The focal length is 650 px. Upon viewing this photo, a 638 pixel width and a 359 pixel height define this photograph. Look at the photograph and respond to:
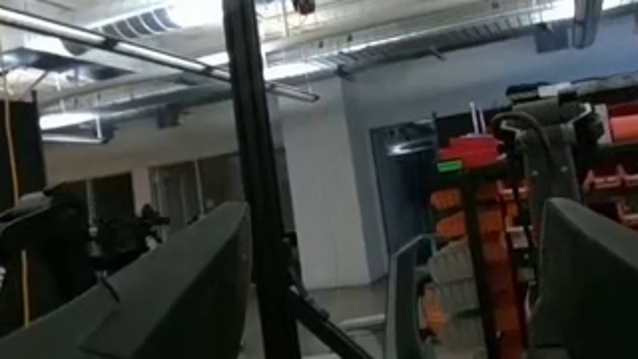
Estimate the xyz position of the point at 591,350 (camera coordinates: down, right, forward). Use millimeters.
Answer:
(23, 37, 90)

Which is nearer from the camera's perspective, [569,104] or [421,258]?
[569,104]

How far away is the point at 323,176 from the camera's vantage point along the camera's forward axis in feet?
17.216

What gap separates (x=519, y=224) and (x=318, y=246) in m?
2.843

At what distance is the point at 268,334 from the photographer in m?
0.794

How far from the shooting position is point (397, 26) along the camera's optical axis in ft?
16.370

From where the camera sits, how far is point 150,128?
513.5cm

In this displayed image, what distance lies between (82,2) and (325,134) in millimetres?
2089

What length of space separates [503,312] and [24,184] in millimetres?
1958

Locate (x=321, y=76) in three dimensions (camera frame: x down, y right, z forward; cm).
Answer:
(-85.7, 2.6, 532.4)

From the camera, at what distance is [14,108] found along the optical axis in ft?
8.537

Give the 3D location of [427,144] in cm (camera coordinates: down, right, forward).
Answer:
(-28.4, 86.4, 513.2)

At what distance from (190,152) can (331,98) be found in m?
1.216

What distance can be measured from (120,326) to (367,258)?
5.120 m

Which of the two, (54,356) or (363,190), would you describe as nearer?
(54,356)

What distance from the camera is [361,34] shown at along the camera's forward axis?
16.734 feet

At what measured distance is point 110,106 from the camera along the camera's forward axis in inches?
204.57

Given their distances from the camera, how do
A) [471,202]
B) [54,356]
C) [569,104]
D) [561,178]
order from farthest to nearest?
[471,202]
[569,104]
[561,178]
[54,356]

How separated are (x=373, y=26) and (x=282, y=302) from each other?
4.489m

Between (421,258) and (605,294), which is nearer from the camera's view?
(605,294)

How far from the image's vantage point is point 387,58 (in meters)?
5.201

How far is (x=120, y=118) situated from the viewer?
5.182 metres

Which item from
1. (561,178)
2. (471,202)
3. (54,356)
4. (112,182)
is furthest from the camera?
(112,182)
